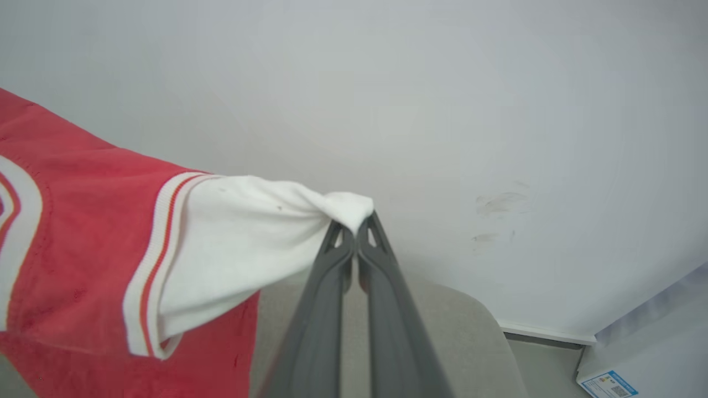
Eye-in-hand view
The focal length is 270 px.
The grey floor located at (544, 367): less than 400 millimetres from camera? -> no
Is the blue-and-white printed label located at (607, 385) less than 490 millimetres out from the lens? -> no
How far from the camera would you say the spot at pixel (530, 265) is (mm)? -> 599 millimetres
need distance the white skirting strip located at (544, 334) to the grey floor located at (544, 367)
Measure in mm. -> 89 millimetres
